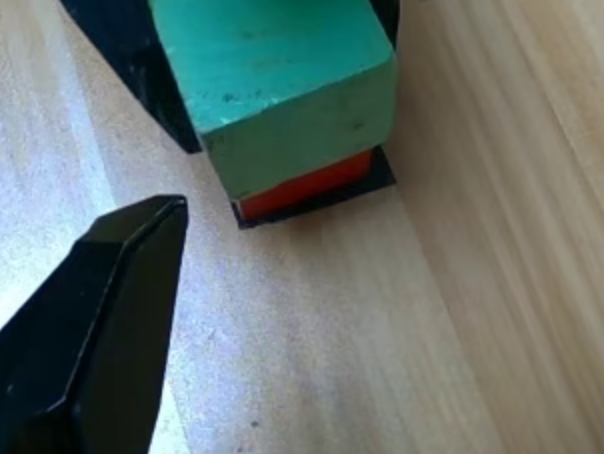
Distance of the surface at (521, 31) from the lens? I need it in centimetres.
approximately 25.5 centimetres
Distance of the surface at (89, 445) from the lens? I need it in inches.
approximately 3.4 inches
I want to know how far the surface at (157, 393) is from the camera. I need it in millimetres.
approximately 114 millimetres
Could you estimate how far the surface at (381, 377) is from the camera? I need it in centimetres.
approximately 21.8 centimetres
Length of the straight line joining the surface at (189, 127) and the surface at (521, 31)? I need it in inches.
approximately 5.3 inches
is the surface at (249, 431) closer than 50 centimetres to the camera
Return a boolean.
true
